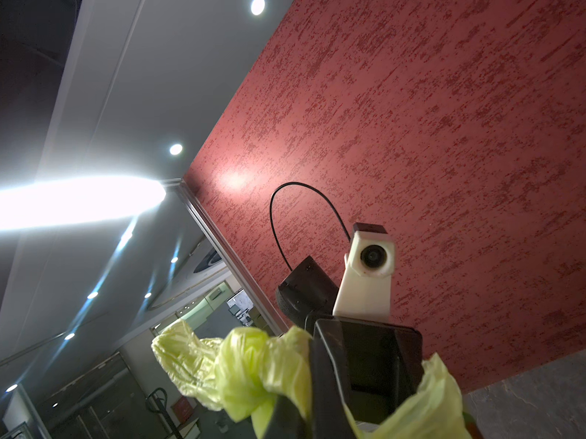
The surface at (x=118, y=191) is how far from the surface at (x=340, y=385) in millimeters?

The 3D distance between the surface at (x=340, y=385) and the surface at (x=118, y=191) comes to 672 mm.

How far does the surface at (x=583, y=226) lie from the point of view of this shot in millimeters?

The surface at (x=583, y=226) lies at roughly 448 mm from the camera.

Looking at this photo, what's the depth of the surface at (x=560, y=142) in millimeters?

The depth of the surface at (x=560, y=142) is 439 mm.

Estimate the distance from the camera to the surface at (x=222, y=383). Answer in millimeters.

In this image, the depth of the surface at (x=222, y=383) is roughly 85 mm.

The surface at (x=340, y=385) or the surface at (x=118, y=191): which one is farther away from the camera?

Between the surface at (x=118, y=191) and the surface at (x=340, y=385), the one that lies farther from the camera is the surface at (x=118, y=191).

If you stretched a string from the surface at (x=560, y=142) straight to the surface at (x=583, y=226), how long would it be in millimeters?

The 3D distance between the surface at (x=560, y=142) and the surface at (x=583, y=226) comes to 158 mm.

farther from camera: the surface at (x=23, y=34) than the surface at (x=482, y=229)?

Yes

